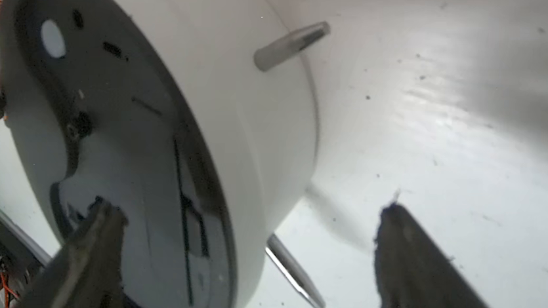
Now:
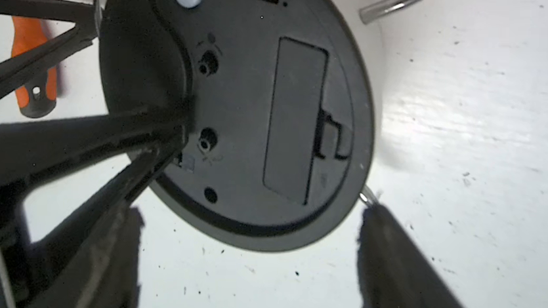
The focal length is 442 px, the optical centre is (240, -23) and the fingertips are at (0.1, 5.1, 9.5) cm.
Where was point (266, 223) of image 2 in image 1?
out of view
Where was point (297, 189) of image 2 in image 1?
[180, 285]
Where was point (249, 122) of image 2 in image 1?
[127, 196]
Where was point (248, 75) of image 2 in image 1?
[116, 140]
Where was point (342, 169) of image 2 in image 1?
[210, 273]
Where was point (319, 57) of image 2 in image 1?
[167, 126]
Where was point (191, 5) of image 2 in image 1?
[59, 55]
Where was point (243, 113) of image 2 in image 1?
[121, 184]
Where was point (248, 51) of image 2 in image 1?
[111, 111]
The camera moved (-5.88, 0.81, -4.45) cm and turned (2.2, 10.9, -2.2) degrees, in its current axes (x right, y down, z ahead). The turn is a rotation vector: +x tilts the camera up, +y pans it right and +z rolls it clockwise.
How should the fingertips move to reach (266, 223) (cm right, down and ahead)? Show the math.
Same point in image 1: out of view, so can't triangulate
Depth by eye ~ 16.2 cm
Right of the camera ~ 0.9 cm
Down from the camera ~ 8.4 cm
From the fingertips = (right, down, depth) - fingertips = (0.9, 8.4, 16.2) - (0.1, 5.1, 9.5) = (0.8, 3.3, 6.7) cm
Between the fingers? no
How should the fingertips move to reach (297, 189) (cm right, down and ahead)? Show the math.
Same point in image 1: (180, 285)
Lens distortion: small
Without the rotation = (180, 285) rotated by (-2.2, -10.9, 2.2) degrees = (74, 323)
Disparity in x = 74 - 297 = -223 px
Pixels from centre = 74 - 240 = -166 px
Depth = (focal length * move right - pixels from centre * move ahead) / disparity = (442 * (-5.88) - (-166) * (-4.45)) / (-223) = (-2598.96 - 738.7) / (-223) = -3337.66 / (-223) = 15.0 cm
Right of the camera ~ 1.9 cm
Down from the camera ~ 6.7 cm
From the fingertips = (right, down, depth) - fingertips = (1.9, 6.7, 15.0) - (0.1, 5.1, 9.5) = (1.8, 1.6, 5.5) cm
Between the fingers? no
